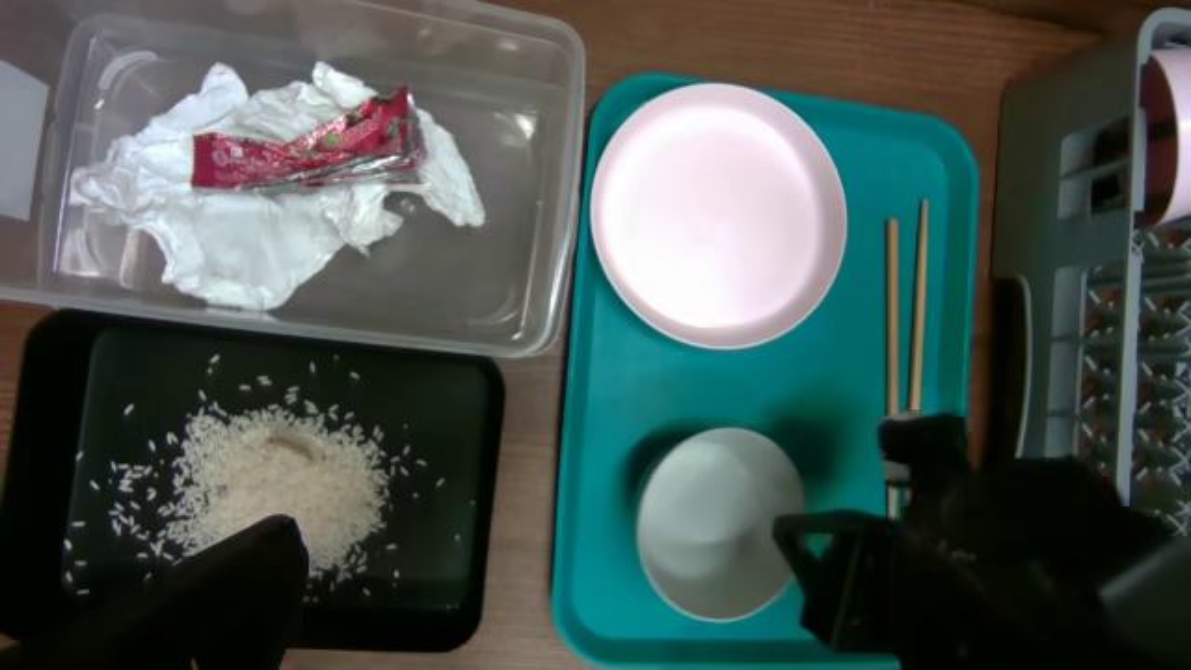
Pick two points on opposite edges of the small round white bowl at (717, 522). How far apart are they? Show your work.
True span ≈ 12.6 cm
Edge pixels: (721, 428), (721, 620)
Span in the image = 620 - 428 = 192 px
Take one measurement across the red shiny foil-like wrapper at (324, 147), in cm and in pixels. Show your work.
True span ≈ 13.1 cm
Edge pixels: (192, 178), (417, 127)
Span in the image = √((417 - 192)² + (178 - 127)²) = 231 px
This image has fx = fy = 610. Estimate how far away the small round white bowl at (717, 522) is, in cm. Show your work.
Depth = focal length × true span / span in the image = 610 × 12.6 / 192 = 40.0 cm
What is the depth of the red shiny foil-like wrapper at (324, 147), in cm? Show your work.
Depth = focal length × true span / span in the image = 610 × 13.1 / 231 = 34.6 cm
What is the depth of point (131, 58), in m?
0.381
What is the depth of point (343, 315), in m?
0.400
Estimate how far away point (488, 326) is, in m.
0.417
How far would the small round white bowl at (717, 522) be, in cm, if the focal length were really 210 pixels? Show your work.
Depth = focal length × true span / span in the image = 210 × 12.6 / 192 = 13.8 cm
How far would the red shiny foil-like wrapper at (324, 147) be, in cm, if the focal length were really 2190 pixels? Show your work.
Depth = focal length × true span / span in the image = 2190 × 13.1 / 231 = 124.2 cm
